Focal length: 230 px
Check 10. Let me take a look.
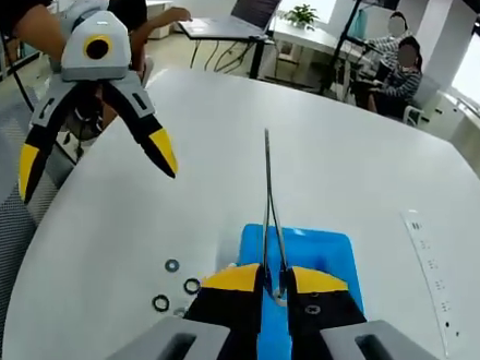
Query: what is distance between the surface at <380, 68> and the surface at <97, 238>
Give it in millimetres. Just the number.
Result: 2462
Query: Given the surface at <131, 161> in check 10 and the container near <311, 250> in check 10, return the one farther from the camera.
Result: surface at <131, 161> in check 10
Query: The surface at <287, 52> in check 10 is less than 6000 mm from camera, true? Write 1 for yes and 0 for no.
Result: 1
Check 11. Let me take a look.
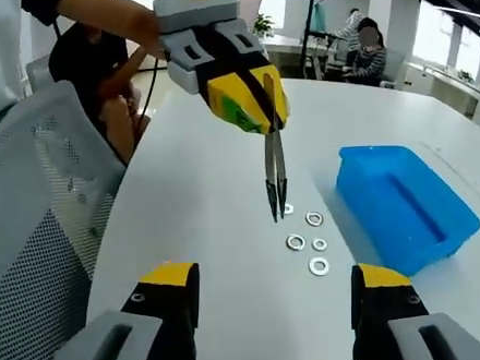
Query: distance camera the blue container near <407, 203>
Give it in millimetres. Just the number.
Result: 243
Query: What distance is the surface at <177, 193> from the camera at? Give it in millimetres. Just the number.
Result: 268
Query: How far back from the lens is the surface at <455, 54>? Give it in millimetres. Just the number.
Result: 3104
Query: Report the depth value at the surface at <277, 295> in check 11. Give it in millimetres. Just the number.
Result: 171
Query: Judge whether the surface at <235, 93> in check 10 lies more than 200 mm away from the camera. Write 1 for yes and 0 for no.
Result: 1
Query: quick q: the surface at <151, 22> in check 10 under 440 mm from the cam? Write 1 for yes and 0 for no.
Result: 0
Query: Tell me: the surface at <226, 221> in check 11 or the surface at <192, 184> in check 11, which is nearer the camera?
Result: surface at <226, 221> in check 11
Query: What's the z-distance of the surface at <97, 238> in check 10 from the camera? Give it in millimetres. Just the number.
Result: 236
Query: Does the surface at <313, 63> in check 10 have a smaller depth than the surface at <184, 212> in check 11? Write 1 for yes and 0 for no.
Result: 0
